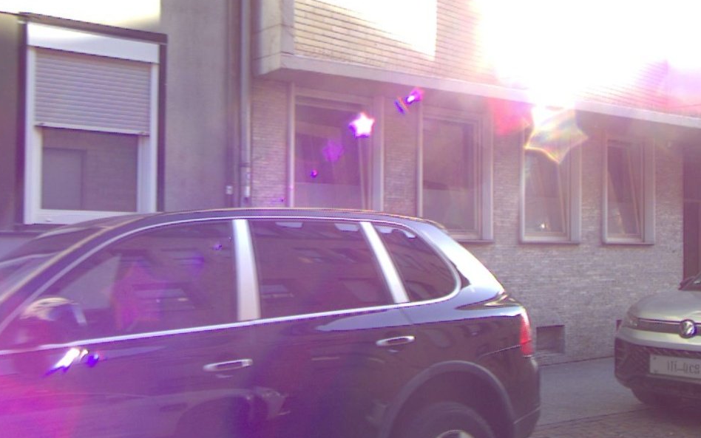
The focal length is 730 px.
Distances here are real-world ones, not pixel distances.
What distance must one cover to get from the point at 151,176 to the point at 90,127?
0.67m

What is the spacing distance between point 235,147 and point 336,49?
58.7 inches

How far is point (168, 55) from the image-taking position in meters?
6.38

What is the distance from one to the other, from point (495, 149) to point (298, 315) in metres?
6.46

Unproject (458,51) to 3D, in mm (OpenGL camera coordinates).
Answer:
(1236, 1896, -8837)

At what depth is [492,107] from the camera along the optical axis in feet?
30.1

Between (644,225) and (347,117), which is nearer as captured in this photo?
(347,117)

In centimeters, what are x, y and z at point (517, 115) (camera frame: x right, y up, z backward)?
(206, 125, -958)

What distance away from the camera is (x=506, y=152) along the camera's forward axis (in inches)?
373

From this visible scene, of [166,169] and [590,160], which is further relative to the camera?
[590,160]

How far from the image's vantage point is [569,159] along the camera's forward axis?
1040 cm

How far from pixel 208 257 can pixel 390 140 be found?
5163 millimetres

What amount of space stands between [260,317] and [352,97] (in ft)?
16.6

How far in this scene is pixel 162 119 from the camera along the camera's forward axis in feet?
20.9

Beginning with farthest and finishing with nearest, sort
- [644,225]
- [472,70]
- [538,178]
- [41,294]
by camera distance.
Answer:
1. [538,178]
2. [644,225]
3. [472,70]
4. [41,294]

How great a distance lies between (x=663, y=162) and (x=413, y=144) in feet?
17.4

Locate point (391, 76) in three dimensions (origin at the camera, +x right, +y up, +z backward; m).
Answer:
(0.39, 1.38, -7.50)

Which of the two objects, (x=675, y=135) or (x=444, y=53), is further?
(x=675, y=135)

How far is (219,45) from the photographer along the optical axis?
6.77 m

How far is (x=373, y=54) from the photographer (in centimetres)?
779

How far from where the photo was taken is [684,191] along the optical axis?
13947 millimetres

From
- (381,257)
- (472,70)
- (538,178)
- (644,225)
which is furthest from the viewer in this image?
(538,178)

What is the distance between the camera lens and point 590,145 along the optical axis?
10645 mm
